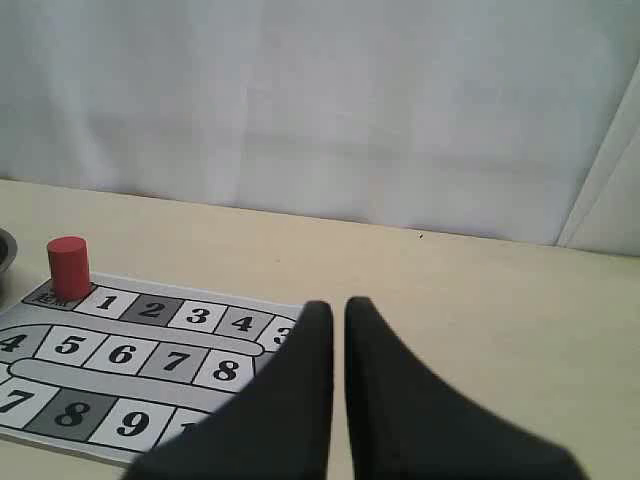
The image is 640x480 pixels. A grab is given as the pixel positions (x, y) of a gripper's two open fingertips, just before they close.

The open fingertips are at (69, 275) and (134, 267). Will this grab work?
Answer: No

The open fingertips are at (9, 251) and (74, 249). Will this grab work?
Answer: No

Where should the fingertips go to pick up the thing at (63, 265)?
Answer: [[37, 275], [100, 266]]

